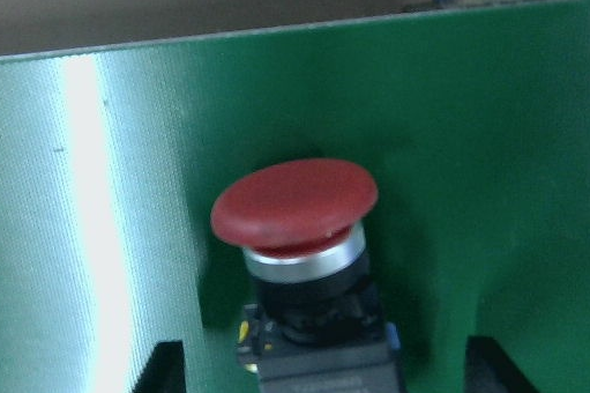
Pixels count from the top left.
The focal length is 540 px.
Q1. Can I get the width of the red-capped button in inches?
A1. 1.0 inches.

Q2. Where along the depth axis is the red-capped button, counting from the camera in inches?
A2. 4.9 inches.

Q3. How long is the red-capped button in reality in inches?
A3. 1.6 inches.

